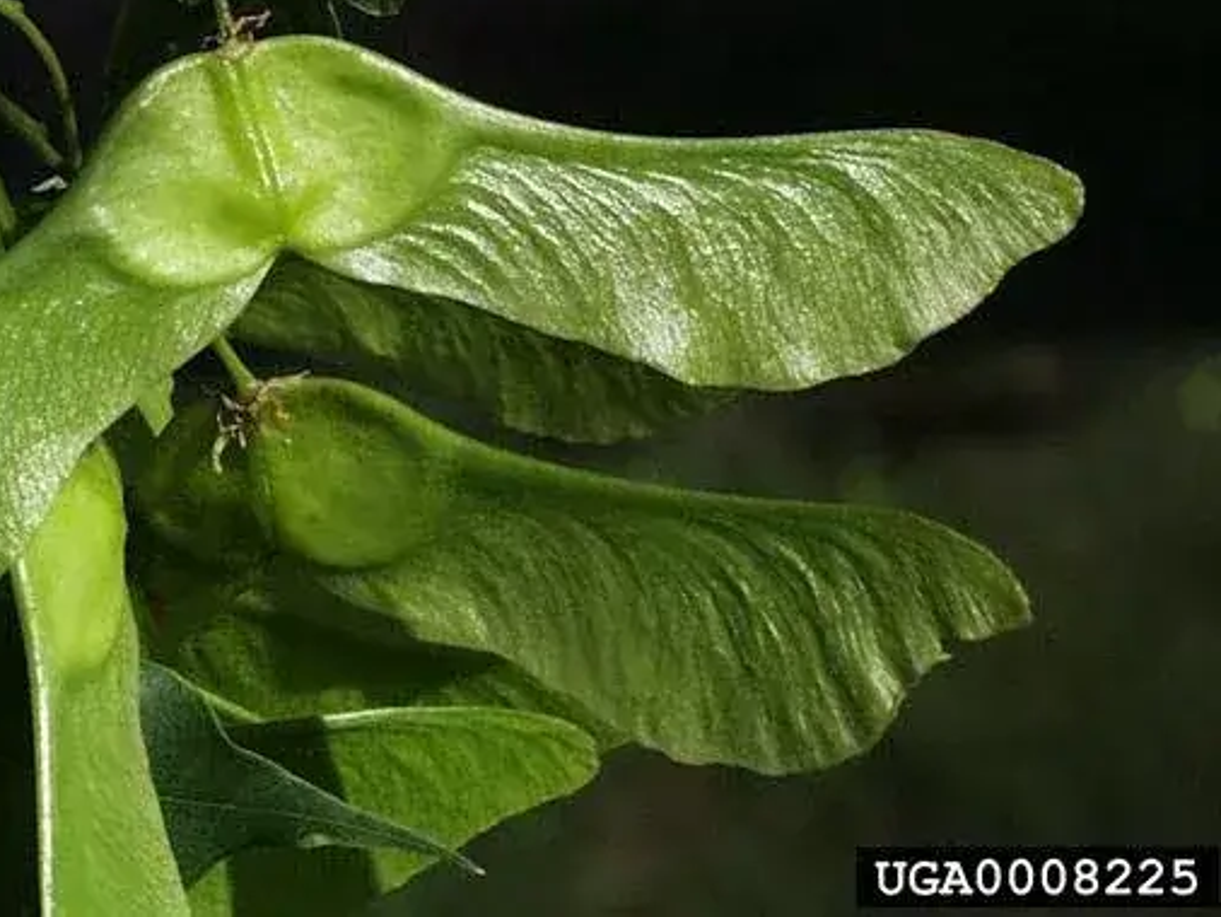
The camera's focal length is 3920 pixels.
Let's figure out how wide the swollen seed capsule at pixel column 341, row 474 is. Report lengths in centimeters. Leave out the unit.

1.0

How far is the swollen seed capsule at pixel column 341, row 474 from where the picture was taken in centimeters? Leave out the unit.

20.6

